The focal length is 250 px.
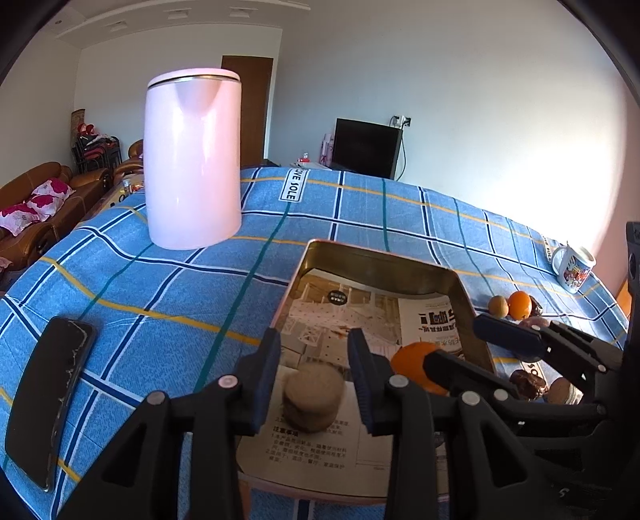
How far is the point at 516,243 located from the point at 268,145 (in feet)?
14.300

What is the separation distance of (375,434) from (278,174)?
417 millimetres

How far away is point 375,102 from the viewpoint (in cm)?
162.7

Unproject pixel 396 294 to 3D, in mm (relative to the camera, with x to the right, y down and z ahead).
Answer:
(86, 21, 242)

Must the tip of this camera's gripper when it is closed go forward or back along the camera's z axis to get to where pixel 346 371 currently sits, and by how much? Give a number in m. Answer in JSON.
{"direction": "forward", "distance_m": 0.034}

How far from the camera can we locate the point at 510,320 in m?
0.231

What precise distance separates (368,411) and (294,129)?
3570mm

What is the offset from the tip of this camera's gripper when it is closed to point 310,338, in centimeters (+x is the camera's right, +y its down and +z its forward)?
(-0.2, 1.6, 5.6)

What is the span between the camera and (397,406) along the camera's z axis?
2.68 inches

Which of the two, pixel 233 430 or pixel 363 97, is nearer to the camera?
pixel 233 430

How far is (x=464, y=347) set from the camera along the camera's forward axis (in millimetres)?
167

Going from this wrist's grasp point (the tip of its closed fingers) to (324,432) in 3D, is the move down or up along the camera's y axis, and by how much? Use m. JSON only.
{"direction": "down", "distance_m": 0.061}

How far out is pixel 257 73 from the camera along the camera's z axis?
3.041 metres

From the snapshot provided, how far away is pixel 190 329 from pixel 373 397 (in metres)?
0.152

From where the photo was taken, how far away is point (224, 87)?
7.62 inches

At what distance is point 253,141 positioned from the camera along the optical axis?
379.7 cm

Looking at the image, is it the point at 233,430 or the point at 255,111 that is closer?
the point at 233,430

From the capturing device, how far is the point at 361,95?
5.717 ft

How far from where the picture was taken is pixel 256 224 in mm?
341

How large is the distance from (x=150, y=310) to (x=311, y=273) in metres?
0.159

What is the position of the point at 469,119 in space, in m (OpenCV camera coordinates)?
(0.934, -0.924, 1.018)

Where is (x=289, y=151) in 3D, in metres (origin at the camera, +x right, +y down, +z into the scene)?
(-0.353, -1.785, 3.260)

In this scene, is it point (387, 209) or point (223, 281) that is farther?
point (387, 209)

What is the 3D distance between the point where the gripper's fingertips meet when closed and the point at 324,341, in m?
0.059

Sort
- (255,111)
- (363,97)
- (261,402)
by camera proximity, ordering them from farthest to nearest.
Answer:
1. (255,111)
2. (363,97)
3. (261,402)

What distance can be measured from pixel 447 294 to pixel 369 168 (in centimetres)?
168.5

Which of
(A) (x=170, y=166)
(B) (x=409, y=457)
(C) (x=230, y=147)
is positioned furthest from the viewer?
(C) (x=230, y=147)
